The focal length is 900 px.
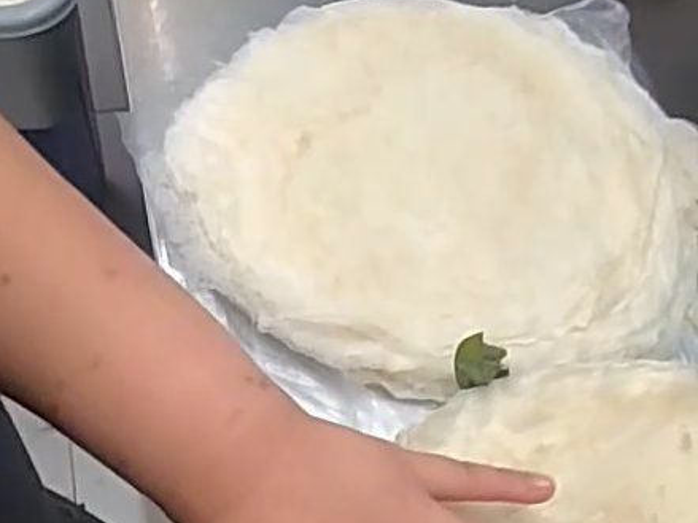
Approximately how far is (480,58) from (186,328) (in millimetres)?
307

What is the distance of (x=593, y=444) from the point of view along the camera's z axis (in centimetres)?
41.8

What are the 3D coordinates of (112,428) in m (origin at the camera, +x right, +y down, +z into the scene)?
(-0.089, 0.063, 0.333)

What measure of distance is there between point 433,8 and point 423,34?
0.025 meters

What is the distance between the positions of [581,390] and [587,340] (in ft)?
0.174

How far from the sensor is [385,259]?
48.3 cm

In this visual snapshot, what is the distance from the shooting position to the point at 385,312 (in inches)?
18.20

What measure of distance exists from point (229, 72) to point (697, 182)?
0.924ft

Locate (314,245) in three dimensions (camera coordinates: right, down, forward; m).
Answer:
(-0.019, -0.008, 0.480)

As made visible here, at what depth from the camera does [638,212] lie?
506 mm

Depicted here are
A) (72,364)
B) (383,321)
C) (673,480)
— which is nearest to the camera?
(72,364)

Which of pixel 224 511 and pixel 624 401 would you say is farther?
pixel 624 401

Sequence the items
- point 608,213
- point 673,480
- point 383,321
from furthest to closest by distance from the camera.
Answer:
point 608,213, point 383,321, point 673,480

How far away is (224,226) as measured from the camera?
482mm

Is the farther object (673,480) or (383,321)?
(383,321)

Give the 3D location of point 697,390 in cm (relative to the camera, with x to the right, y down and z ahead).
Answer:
(16.5, 6.1, 42.9)

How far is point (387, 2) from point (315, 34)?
0.055 meters

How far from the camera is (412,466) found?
362 mm

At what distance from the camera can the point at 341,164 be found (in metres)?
0.515

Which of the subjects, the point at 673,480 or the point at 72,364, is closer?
the point at 72,364

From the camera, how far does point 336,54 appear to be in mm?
559

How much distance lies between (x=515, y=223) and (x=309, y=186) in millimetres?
116

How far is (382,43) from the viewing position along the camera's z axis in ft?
1.864
